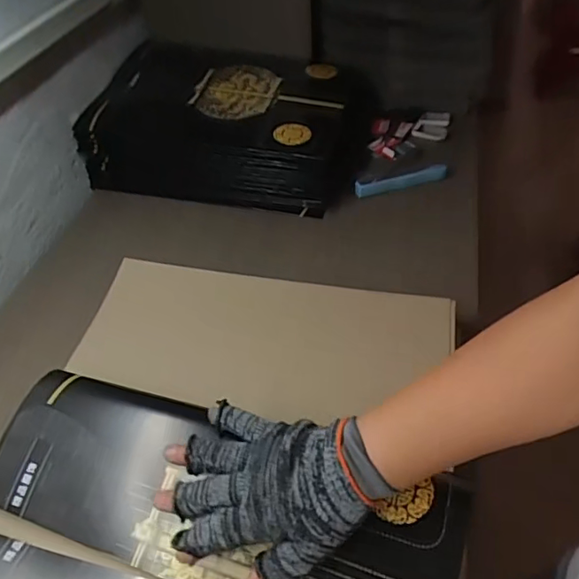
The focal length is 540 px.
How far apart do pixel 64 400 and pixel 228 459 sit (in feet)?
0.572

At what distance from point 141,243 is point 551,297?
0.661 m

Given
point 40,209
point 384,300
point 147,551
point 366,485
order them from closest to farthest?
point 366,485, point 147,551, point 384,300, point 40,209

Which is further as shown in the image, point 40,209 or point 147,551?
point 40,209

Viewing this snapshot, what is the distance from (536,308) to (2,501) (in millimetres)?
448

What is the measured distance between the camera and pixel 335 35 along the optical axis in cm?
89.5

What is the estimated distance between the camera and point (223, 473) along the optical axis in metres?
0.422

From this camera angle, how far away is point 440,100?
3.284ft

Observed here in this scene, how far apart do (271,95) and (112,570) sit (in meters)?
0.676

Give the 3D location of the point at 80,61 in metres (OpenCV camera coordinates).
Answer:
(-0.308, -0.336, 0.799)

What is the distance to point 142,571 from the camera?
42.1cm

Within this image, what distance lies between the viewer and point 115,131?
0.800 m

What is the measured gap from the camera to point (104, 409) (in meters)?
0.491

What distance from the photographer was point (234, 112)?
0.825 m

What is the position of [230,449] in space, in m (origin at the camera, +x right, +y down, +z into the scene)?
(-0.047, 0.127, 0.427)

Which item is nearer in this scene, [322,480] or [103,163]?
[322,480]

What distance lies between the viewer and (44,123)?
777 millimetres

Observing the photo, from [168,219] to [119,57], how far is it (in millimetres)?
293

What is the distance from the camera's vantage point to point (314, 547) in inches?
14.71

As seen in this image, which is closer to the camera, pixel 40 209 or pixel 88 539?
pixel 88 539

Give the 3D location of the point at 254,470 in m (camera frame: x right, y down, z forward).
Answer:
(-0.026, 0.135, 0.401)

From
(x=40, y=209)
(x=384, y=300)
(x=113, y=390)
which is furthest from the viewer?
(x=40, y=209)
